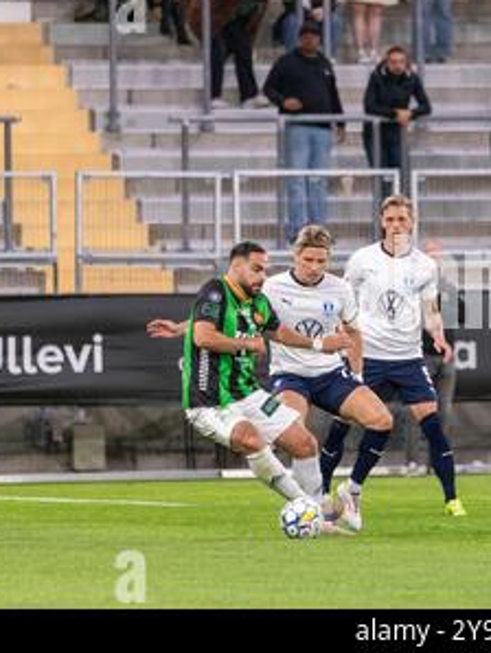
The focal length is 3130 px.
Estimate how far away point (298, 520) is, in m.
20.812
